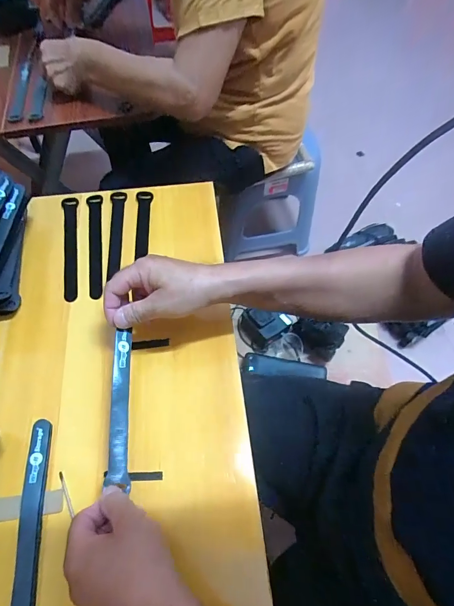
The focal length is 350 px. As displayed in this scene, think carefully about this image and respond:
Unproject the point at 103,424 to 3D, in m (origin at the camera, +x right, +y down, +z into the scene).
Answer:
(-0.142, 0.139, 0.362)

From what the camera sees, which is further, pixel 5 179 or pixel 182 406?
pixel 5 179

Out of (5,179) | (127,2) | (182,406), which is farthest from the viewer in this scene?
(127,2)

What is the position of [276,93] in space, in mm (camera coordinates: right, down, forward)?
(83, -386, 731)

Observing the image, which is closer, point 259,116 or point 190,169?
point 259,116

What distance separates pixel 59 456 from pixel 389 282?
1.319 ft

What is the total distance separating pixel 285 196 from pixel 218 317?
60.6 centimetres

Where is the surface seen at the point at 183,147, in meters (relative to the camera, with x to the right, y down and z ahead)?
(-0.099, -0.313, 0.759)

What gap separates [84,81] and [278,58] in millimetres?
334

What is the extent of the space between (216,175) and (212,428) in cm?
61.5

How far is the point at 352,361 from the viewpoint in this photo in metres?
0.718

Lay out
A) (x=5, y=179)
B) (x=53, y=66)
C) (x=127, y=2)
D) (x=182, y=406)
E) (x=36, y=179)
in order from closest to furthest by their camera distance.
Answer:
(x=182, y=406), (x=5, y=179), (x=53, y=66), (x=36, y=179), (x=127, y=2)

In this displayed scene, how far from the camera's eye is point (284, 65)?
27.23 inches

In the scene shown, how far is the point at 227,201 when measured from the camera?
90.9 cm

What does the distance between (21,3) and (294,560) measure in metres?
1.124

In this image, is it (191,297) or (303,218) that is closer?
(191,297)

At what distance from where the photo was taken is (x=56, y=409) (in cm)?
37.5

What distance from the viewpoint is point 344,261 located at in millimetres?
402

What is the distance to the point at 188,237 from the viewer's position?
0.693 m

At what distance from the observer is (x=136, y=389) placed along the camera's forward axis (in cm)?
39.2

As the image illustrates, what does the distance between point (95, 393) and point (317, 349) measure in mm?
458

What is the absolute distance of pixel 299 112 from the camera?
761mm

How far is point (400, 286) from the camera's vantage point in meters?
0.395
